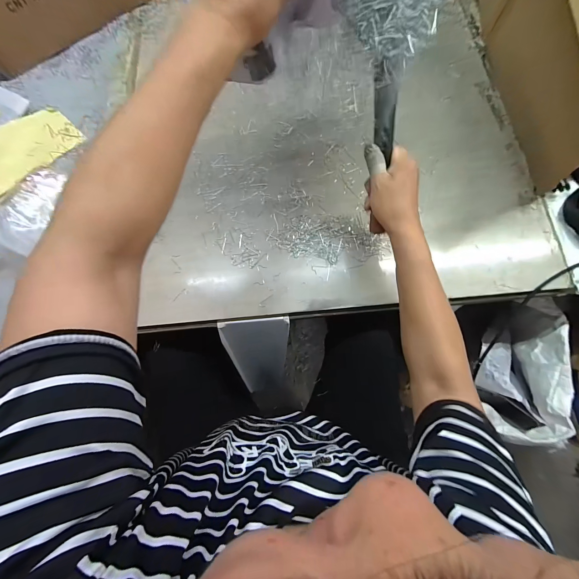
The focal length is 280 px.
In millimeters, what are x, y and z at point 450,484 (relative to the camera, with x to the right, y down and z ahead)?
(138, 167, 238)

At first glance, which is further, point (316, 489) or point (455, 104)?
point (455, 104)

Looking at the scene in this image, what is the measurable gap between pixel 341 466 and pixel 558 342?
0.51 m

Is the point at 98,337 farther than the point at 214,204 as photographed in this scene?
No

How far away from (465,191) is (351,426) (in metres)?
0.45

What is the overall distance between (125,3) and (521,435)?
122.5 centimetres

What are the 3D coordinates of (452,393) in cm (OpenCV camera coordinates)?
(19.3, 12.2, 32.7)

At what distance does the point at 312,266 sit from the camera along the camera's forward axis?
0.47 metres

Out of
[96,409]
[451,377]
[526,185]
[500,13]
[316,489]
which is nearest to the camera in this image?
[96,409]

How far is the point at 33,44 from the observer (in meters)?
0.62

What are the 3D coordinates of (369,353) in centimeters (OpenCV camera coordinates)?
(14.8, 11.8, 51.2)

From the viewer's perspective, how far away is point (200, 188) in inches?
20.39

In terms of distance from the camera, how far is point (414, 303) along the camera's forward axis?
0.36 metres

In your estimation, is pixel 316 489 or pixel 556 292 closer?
pixel 316 489

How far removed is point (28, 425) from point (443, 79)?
77.6 cm

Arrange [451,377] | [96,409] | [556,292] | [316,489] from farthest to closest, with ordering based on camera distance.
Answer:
[556,292], [451,377], [316,489], [96,409]

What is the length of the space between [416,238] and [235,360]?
35.0 centimetres

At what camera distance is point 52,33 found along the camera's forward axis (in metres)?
0.63

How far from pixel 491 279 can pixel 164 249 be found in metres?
0.55

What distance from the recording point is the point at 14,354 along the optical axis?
0.16 meters

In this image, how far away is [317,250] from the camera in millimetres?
473

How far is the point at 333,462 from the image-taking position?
302 millimetres

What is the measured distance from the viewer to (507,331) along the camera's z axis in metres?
0.63
